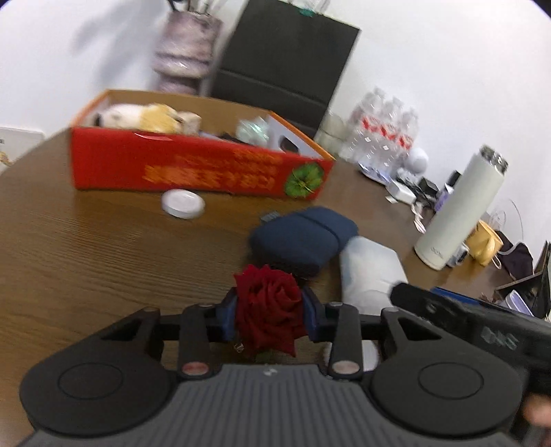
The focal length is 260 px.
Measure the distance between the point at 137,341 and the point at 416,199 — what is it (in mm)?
662

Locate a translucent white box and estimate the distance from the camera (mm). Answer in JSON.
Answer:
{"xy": [372, 272], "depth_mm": 208}

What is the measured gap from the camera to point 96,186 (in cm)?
22.1

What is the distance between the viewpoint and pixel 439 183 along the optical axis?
725mm

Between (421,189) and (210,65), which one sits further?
(421,189)

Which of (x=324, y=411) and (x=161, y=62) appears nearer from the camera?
(x=324, y=411)

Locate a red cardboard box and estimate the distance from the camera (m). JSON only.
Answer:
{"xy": [193, 169], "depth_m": 0.254}

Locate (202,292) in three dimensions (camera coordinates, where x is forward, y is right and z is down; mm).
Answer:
(183, -51, 46)

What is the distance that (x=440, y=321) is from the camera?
0.435 ft

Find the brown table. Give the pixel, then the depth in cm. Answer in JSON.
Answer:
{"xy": [103, 261], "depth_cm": 16.7}

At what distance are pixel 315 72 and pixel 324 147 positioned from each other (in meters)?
0.195

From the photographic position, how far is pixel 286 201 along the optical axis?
1.094 feet

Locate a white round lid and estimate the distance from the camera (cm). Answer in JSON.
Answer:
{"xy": [183, 204], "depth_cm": 24.3}

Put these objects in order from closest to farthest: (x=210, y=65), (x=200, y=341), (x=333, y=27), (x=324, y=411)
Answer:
(x=324, y=411) < (x=200, y=341) < (x=333, y=27) < (x=210, y=65)

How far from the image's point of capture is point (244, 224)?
265mm

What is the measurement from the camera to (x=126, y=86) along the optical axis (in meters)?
0.515

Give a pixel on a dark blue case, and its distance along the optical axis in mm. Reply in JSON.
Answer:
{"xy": [300, 237], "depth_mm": 219}

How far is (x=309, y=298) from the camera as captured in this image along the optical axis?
0.403ft

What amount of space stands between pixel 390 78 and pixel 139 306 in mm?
713

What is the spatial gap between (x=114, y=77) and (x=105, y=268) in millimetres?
617

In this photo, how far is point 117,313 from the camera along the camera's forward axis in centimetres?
14.1

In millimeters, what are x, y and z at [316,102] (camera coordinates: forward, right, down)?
(481, 93, -266)
